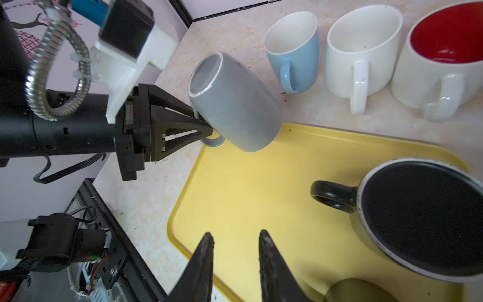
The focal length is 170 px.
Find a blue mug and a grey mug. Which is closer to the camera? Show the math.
Blue mug: at (294, 52), depth ≈ 24.5 cm
Grey mug: at (235, 110), depth ≈ 18.1 cm
Depths: 18.1 < 24.5
Closer to the camera: grey mug
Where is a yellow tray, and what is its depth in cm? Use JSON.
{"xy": [248, 195], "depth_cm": 29.9}
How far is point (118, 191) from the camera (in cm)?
49.0
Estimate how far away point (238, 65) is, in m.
0.174
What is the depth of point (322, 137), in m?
0.276
